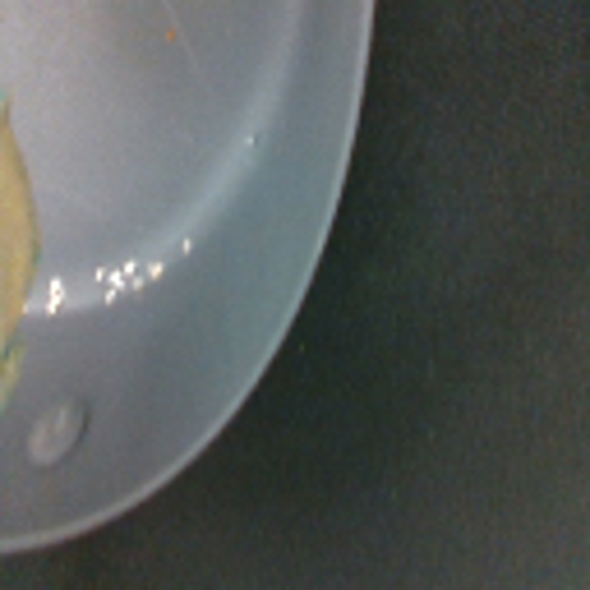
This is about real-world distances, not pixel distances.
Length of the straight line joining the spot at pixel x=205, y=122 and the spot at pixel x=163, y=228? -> 1.6 centimetres.
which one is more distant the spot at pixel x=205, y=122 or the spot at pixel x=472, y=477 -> The spot at pixel x=472, y=477.
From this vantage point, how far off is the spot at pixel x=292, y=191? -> 8.2 centimetres.
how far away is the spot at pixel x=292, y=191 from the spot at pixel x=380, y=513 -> 6.9 centimetres.
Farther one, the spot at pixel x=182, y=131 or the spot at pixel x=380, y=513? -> The spot at pixel x=380, y=513.
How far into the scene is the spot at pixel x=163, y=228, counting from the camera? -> 9.7 centimetres.
